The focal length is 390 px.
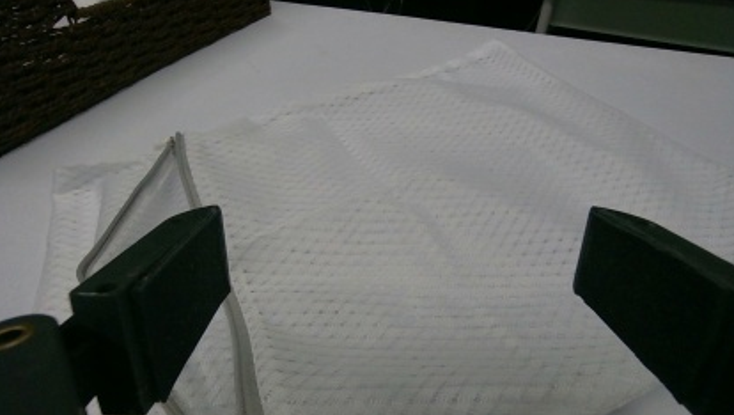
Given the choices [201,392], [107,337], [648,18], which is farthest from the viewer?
[648,18]

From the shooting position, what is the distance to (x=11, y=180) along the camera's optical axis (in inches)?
10.76

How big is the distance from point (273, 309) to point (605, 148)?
0.744 feet

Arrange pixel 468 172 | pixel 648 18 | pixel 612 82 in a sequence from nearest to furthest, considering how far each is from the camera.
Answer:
pixel 468 172 < pixel 612 82 < pixel 648 18

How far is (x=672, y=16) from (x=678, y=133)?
53.80 inches

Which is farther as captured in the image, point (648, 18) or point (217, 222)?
point (648, 18)

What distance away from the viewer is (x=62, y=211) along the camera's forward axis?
9.63 inches

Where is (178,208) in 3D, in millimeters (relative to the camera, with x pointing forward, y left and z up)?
(233, 115, -1)

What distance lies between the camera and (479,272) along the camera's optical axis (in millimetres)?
189

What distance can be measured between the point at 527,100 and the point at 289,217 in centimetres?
20.6

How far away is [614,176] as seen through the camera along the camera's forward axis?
0.757ft

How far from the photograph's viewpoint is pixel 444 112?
11.55 inches

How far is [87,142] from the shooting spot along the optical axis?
0.302m

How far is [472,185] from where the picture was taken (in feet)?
0.767

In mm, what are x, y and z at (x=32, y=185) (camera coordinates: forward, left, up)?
(268, 234, 16)

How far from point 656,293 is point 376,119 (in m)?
0.242

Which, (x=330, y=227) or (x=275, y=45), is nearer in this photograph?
(x=330, y=227)

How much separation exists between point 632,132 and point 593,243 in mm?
224

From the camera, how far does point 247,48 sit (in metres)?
0.413

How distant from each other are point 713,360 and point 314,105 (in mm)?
291

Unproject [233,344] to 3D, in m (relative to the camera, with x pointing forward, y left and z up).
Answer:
(0.170, 0.059, -0.061)

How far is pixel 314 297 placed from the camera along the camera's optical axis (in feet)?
0.609

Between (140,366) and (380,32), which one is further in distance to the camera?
(380,32)
